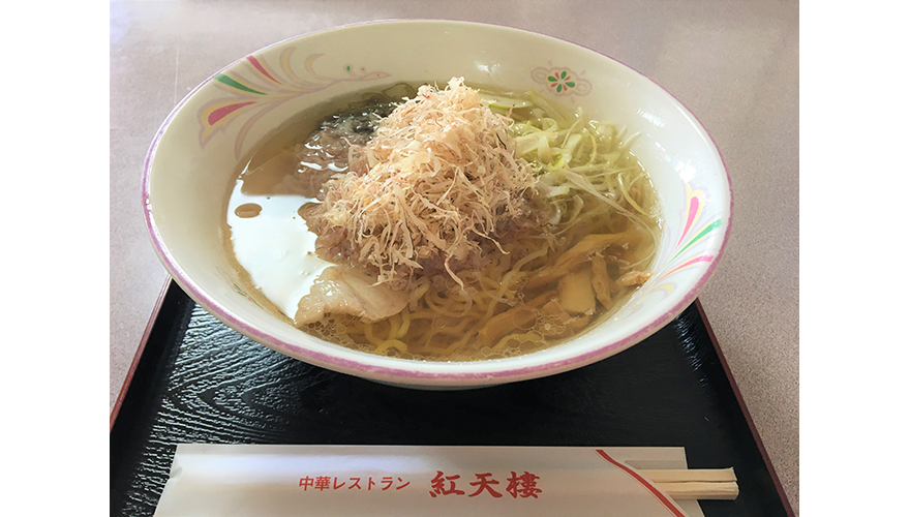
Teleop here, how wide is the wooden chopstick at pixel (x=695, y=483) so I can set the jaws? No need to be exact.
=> about 1 centimetre
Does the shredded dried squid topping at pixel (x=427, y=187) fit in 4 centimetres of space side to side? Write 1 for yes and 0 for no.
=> 0
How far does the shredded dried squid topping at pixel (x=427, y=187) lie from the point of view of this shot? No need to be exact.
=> about 24 centimetres
